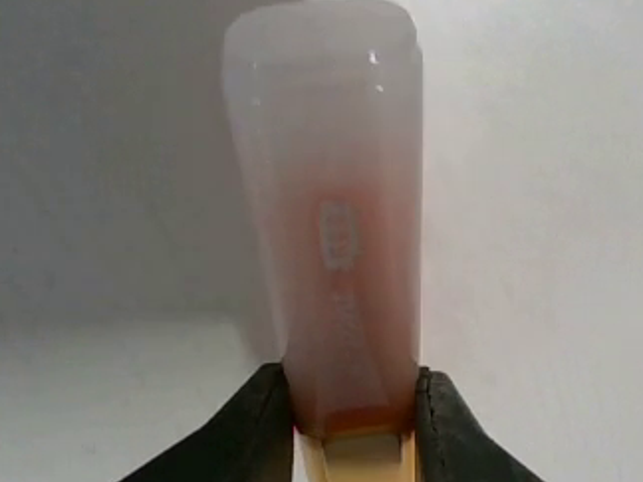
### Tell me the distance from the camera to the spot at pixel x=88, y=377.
165 millimetres

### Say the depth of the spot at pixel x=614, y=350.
189 millimetres

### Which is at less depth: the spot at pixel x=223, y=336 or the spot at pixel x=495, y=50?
the spot at pixel x=495, y=50

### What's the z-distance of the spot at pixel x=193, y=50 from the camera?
127 millimetres

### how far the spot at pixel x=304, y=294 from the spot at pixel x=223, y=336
51 millimetres

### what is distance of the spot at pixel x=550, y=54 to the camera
136 millimetres

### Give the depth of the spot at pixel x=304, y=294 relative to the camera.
118 millimetres

